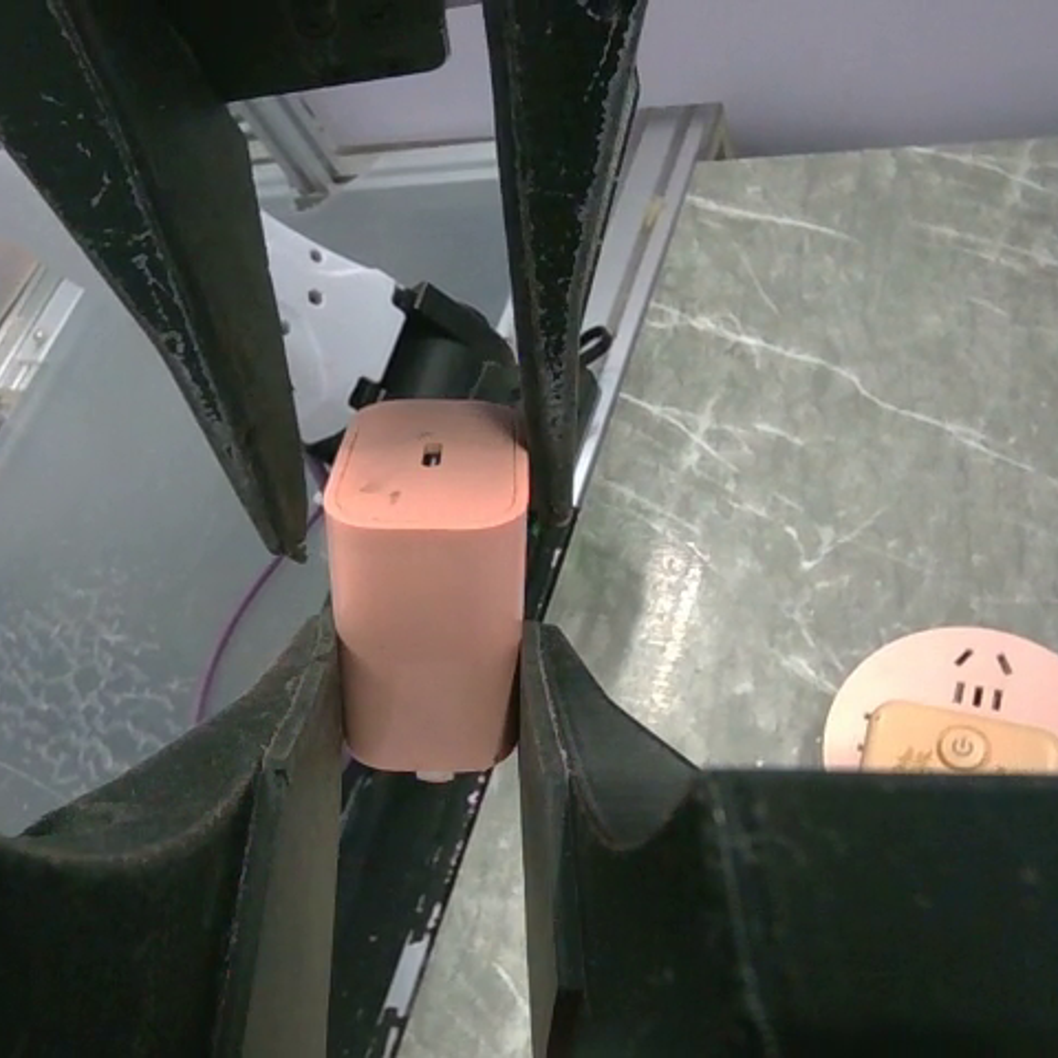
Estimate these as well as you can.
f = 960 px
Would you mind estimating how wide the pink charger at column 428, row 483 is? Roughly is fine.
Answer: 26 mm
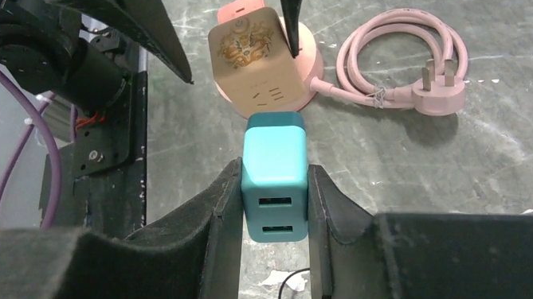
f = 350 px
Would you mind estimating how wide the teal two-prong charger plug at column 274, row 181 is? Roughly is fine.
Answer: 24 mm
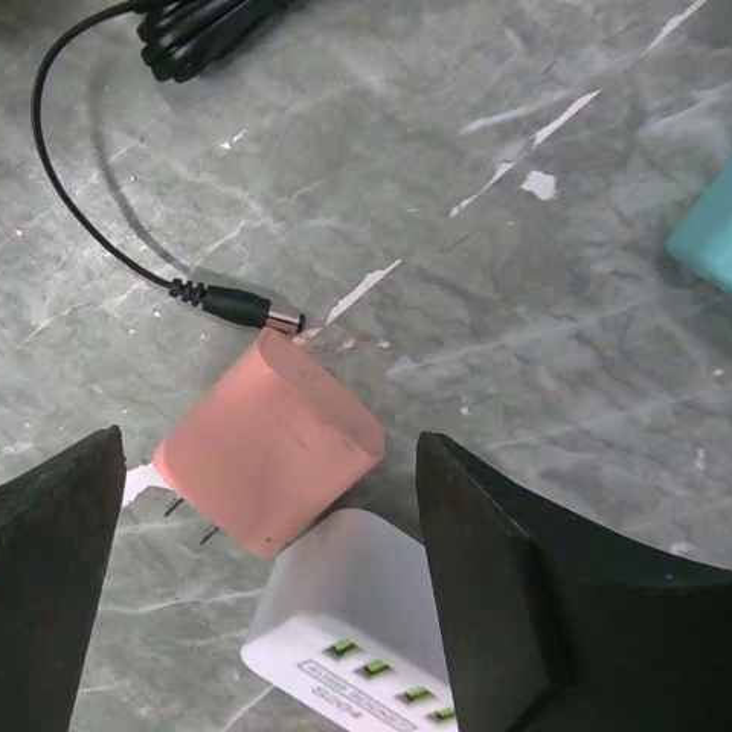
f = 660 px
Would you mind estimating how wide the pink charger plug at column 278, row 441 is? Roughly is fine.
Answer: 47 mm
